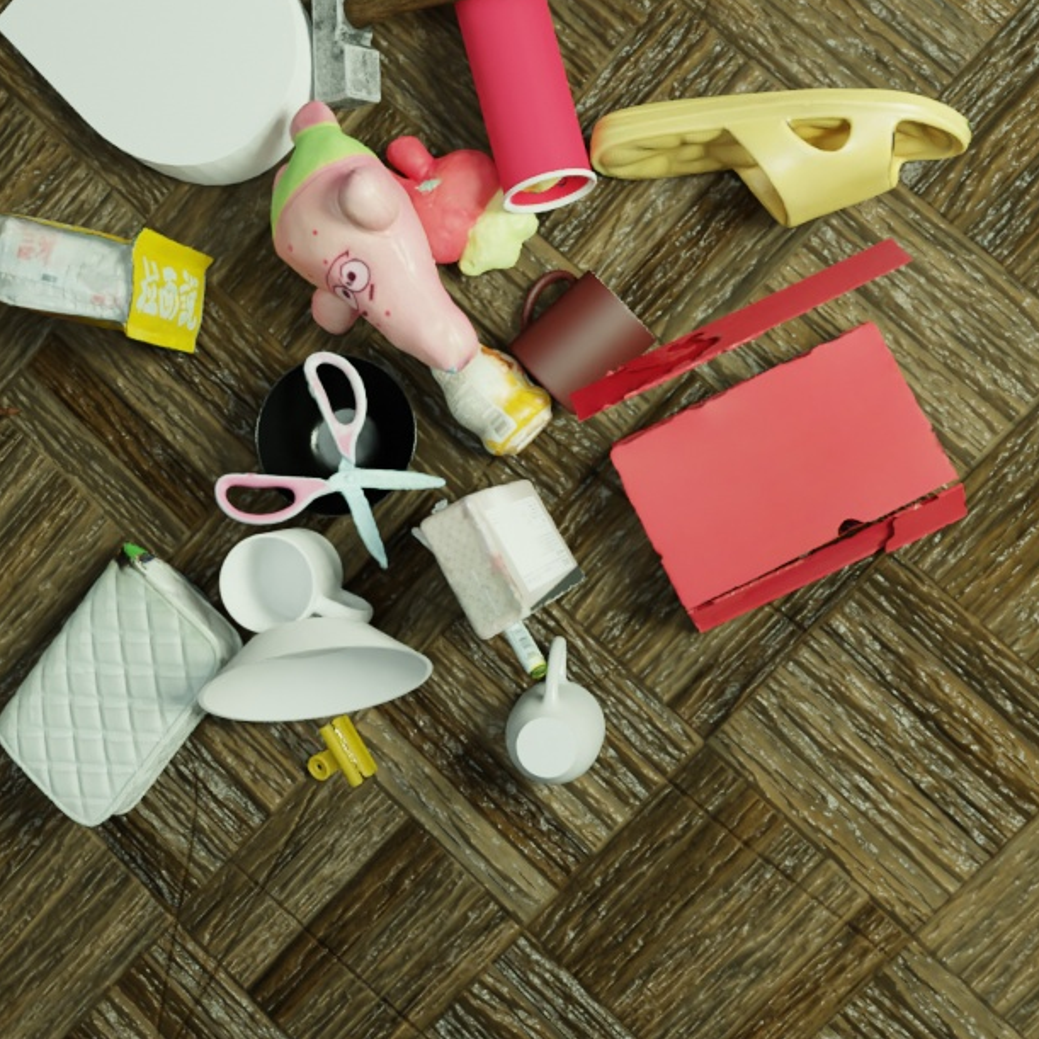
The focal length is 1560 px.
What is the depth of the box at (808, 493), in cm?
121.9
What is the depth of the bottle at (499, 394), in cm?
117.7
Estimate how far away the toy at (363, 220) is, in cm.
115.5
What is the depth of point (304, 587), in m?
1.156
